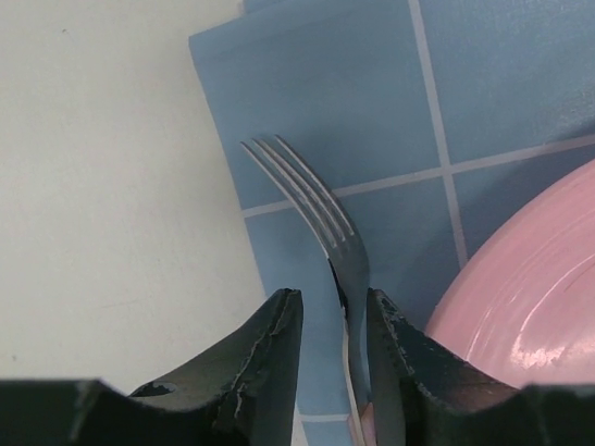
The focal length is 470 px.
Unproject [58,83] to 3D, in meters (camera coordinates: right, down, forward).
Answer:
(-0.090, -0.052, 0.187)

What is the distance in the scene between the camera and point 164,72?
0.171 m

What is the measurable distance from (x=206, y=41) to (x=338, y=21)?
0.046 metres

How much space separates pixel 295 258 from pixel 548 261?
8.3 cm

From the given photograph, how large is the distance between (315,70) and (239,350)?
0.314 feet

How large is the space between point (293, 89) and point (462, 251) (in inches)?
2.99

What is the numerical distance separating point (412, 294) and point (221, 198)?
0.249 ft

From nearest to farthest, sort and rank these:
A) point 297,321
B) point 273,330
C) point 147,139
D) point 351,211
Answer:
point 273,330
point 297,321
point 351,211
point 147,139

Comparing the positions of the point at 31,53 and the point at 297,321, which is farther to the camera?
the point at 31,53

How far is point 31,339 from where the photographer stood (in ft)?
0.721

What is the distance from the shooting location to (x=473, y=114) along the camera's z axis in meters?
0.139

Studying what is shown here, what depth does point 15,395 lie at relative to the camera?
0.114ft

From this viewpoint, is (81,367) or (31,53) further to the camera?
(81,367)

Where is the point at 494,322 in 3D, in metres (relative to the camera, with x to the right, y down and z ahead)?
(0.059, 0.030, 0.135)

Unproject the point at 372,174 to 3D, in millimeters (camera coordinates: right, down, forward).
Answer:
(25, -16, 153)

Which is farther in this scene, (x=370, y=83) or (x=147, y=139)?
(x=147, y=139)

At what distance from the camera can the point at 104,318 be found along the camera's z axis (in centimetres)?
20.4

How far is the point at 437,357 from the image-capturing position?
0.287 ft

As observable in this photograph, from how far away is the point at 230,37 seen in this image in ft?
0.522

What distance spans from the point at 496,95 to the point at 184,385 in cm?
11.6

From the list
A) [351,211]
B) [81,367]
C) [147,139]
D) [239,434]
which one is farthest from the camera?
[81,367]

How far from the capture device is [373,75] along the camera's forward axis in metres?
0.146

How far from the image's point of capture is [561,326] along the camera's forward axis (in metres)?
0.137
